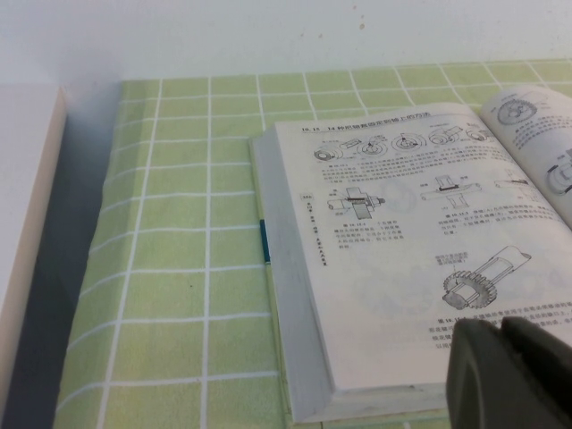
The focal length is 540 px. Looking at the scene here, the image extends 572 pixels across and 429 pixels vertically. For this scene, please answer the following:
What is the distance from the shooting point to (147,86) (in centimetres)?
58.4

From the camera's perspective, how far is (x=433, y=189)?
37.6 centimetres

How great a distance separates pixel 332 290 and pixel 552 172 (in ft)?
0.68

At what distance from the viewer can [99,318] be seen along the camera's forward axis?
1.023 feet

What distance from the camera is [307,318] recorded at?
28.8 centimetres

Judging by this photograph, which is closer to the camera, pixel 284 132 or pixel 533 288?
pixel 533 288

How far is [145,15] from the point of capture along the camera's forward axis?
552mm

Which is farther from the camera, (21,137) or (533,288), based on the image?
(21,137)

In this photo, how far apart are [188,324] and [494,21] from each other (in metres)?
0.51

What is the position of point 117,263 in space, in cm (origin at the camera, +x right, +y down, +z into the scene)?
(-10.5, 2.6, 34.6)

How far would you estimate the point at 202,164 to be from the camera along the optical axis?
17.80 inches

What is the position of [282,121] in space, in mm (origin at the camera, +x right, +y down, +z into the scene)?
(1, -98, 528)

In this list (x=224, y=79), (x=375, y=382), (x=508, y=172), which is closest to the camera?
(x=375, y=382)

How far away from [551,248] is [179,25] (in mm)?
423

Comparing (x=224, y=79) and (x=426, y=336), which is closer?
(x=426, y=336)

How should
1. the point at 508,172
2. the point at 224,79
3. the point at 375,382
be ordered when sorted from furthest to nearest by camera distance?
the point at 224,79, the point at 508,172, the point at 375,382

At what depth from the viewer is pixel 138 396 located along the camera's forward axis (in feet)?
0.89

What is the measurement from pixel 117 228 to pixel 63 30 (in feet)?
0.93

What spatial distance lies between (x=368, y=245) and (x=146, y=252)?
144 mm

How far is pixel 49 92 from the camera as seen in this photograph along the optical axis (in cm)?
57.9

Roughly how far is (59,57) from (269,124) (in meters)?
0.24

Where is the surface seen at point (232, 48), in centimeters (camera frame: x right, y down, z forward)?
(-5.3, -18.8, 58.7)

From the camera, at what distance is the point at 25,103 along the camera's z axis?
56.2 centimetres
